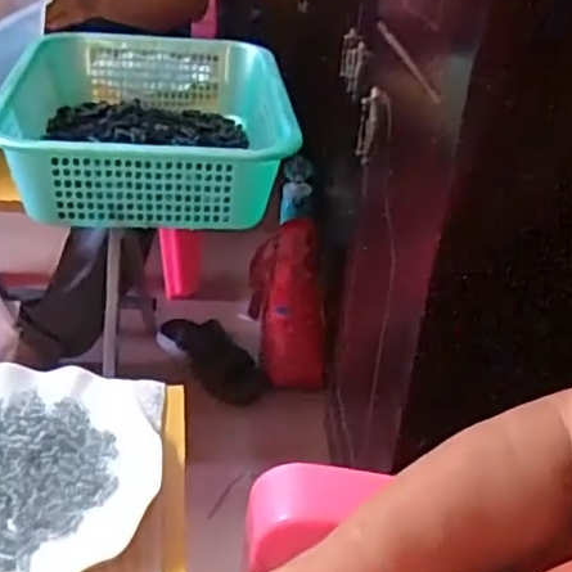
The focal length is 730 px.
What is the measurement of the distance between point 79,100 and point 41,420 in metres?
0.642

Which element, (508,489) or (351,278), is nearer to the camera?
(508,489)

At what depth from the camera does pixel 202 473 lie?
1113mm

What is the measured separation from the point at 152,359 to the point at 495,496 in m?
1.043

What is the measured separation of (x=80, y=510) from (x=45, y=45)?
0.702 m

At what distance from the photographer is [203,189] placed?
0.718 metres

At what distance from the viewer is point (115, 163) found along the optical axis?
682mm

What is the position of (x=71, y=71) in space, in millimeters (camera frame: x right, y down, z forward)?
(-282, -281, 969)

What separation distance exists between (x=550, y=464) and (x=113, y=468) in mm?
251

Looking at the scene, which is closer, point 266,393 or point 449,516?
point 449,516

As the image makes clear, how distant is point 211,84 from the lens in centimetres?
102.6

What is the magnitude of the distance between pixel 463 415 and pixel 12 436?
41.2 centimetres

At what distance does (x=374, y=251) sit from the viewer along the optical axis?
3.991ft

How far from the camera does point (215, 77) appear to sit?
3.355 feet

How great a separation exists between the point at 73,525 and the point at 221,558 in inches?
28.85

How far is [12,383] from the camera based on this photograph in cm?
48.8

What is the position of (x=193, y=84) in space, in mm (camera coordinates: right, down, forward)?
(-129, -280, 1025)

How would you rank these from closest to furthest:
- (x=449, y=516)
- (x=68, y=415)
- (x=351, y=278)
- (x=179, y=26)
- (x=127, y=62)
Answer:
(x=449, y=516)
(x=68, y=415)
(x=127, y=62)
(x=351, y=278)
(x=179, y=26)

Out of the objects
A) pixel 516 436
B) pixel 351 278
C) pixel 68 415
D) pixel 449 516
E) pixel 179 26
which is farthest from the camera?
pixel 179 26

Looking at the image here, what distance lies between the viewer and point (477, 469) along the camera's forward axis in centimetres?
38.1

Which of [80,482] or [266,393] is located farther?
[266,393]

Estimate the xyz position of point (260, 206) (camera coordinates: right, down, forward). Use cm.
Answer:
(-2.6, -8.0, 73.9)

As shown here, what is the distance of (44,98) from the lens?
0.976 metres
